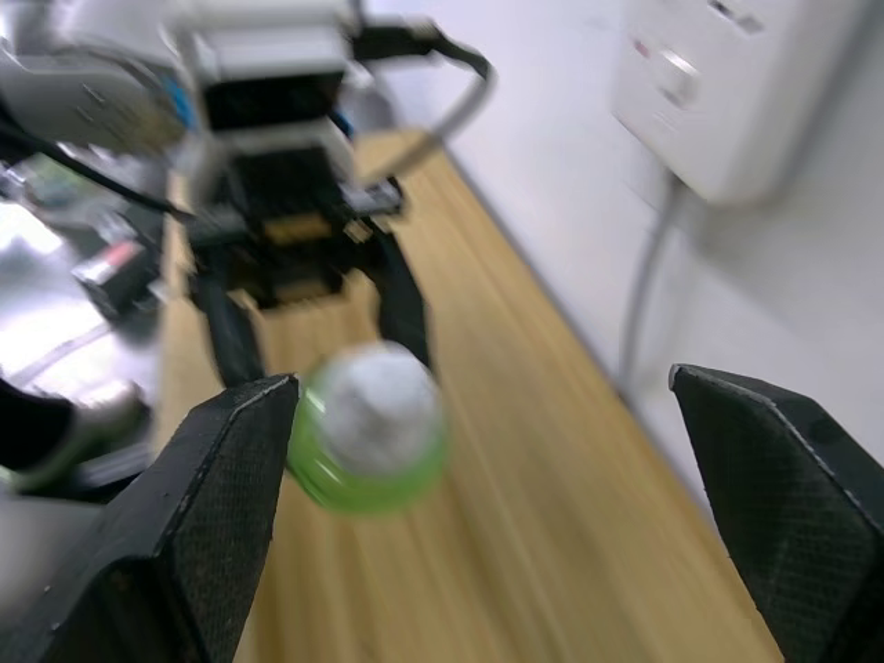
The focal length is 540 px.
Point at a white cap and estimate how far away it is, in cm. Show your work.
Position in the image: (379, 421)
Edge pixels: (323, 409), (441, 409)
Span in the image = 441 - 323 = 118 px
True span: about 3.4 cm
Distance from the camera = focal length * true span / span in the image = 540 * 3.4 / 118 = 15.6 cm
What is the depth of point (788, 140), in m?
0.194
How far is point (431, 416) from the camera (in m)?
0.156
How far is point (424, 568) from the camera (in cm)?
28.8
